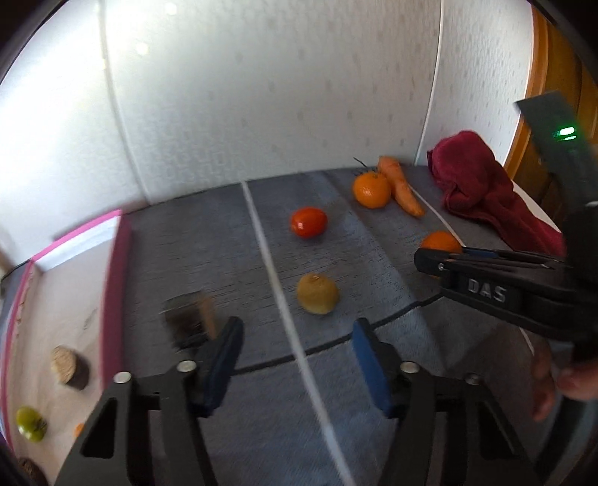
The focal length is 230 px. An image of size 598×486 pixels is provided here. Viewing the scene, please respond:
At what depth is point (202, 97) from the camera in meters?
0.171

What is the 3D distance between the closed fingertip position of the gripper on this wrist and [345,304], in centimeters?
4.3

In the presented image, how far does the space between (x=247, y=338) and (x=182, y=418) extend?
9.3 cm

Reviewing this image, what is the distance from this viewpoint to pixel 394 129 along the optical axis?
25.9 cm

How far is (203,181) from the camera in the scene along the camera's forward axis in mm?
244

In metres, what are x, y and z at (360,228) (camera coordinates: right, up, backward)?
(0.058, 0.029, -0.203)

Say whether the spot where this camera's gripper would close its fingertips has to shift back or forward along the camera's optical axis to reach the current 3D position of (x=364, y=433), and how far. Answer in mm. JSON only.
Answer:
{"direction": "back", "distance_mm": 31}

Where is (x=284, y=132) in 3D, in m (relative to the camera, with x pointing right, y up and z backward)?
(-0.014, 0.144, -0.230)

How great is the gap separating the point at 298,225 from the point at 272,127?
126 millimetres

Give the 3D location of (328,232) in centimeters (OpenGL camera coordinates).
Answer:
(2.9, 2.5, -20.4)

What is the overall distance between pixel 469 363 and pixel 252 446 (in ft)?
0.513

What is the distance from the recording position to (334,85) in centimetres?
19.8

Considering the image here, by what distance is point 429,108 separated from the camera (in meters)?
0.241

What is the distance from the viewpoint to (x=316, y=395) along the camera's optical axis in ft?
0.386

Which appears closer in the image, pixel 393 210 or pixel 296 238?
pixel 296 238

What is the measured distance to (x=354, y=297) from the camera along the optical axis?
161mm

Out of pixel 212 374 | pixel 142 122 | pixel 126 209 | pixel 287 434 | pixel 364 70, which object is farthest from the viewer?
pixel 126 209

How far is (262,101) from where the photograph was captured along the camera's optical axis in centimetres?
19.5

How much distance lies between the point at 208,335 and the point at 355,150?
27.6cm

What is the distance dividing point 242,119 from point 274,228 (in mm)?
126

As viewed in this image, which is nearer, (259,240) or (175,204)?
(259,240)

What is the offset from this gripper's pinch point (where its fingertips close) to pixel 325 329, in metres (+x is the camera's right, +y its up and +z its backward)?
(0.019, -0.011, -0.015)

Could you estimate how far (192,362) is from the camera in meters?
0.073

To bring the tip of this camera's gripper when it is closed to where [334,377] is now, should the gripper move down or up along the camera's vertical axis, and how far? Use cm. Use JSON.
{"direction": "down", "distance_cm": 3.6}

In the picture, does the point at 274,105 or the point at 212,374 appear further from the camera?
the point at 274,105

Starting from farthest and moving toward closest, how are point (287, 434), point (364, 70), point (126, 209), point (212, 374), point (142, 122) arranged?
point (126, 209), point (364, 70), point (142, 122), point (287, 434), point (212, 374)

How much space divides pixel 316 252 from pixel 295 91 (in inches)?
6.85
